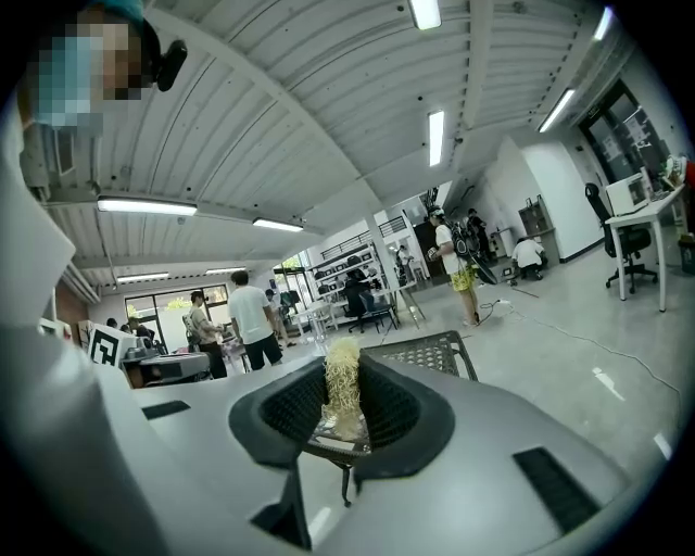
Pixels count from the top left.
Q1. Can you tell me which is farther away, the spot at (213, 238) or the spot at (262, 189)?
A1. the spot at (213, 238)

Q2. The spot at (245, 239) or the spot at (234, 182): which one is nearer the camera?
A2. the spot at (234, 182)

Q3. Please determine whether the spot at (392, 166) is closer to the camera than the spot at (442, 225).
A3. nope

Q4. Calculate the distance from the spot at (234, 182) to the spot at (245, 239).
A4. 187 centimeters

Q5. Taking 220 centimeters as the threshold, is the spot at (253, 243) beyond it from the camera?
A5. yep

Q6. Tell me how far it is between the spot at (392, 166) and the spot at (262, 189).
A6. 236 centimeters

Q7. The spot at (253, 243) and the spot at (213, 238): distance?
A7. 110 centimeters

